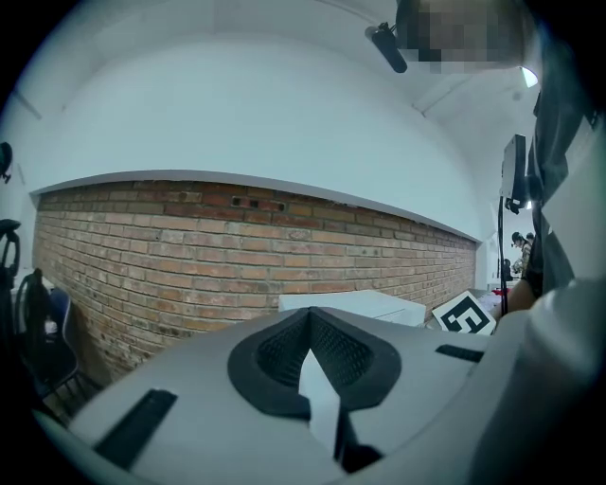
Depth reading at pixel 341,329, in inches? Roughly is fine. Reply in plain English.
It's 3 inches away.
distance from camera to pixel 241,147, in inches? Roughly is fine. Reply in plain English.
Roughly 18 inches from the viewpoint.
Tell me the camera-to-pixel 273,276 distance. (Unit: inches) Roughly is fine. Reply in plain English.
Around 23 inches.
